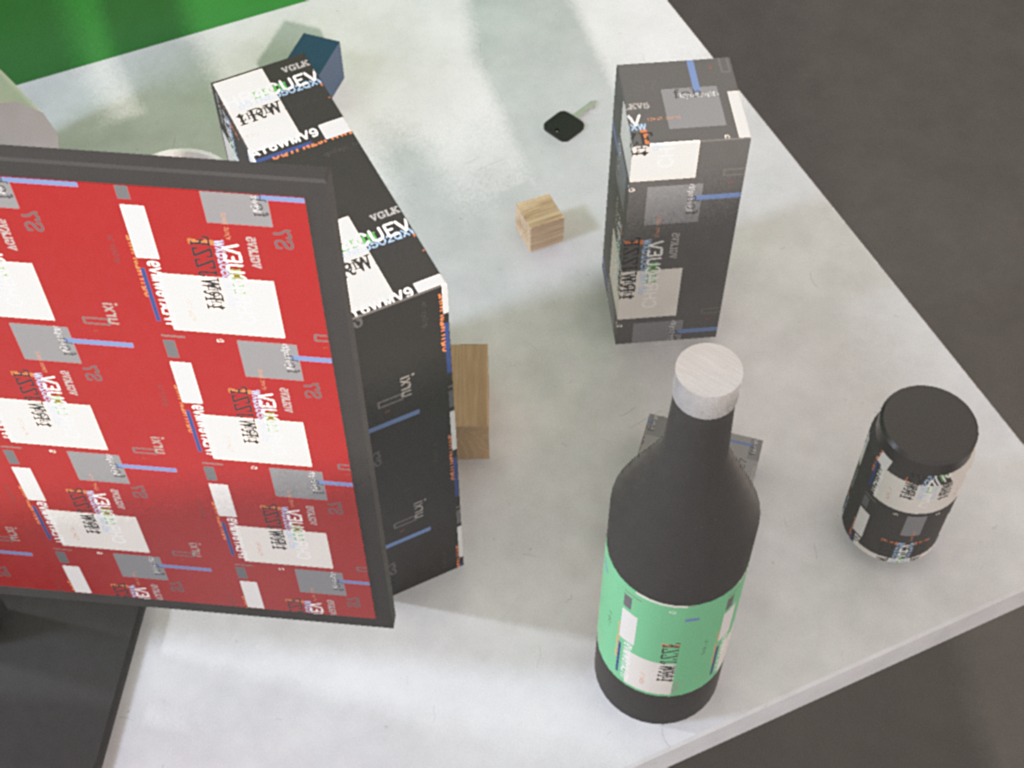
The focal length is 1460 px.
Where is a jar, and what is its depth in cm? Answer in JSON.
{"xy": [910, 473], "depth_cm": 85.1}
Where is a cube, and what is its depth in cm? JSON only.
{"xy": [539, 222], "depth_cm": 106.7}
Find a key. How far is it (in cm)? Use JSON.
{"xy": [567, 123], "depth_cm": 116.2}
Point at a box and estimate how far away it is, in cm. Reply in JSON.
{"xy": [672, 197], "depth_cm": 91.6}
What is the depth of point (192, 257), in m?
0.554
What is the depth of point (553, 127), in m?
1.159
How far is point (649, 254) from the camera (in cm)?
95.8
